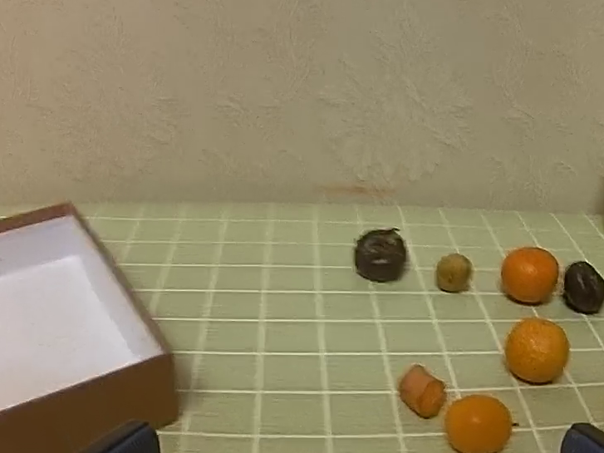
distance from camera to the small greenish-brown fruit at pixel (454, 269): 42.6 cm
the small smooth orange fruit at pixel (537, 348)_width: 3.8 cm
line length the small smooth orange fruit at pixel (537, 348) to the small greenish-brown fruit at pixel (454, 269): 10.1 cm
